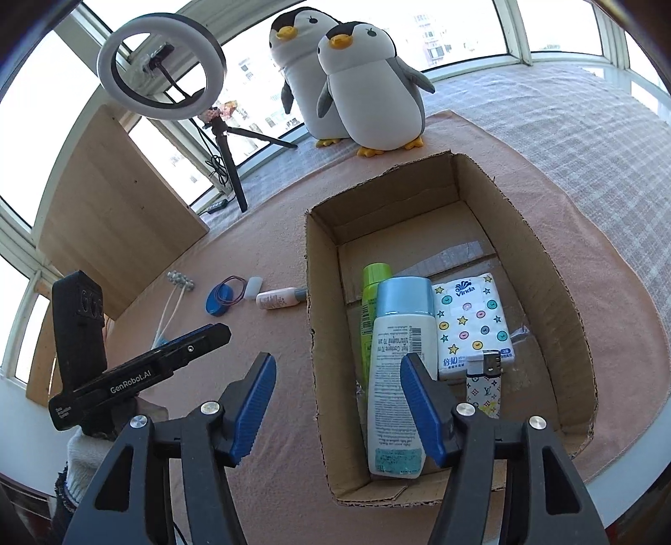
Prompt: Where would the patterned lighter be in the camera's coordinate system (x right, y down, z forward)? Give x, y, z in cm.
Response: (9.0, 5.1, 13.6)

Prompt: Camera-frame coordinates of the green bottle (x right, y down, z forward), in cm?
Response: (3.4, -1.5, 22.0)

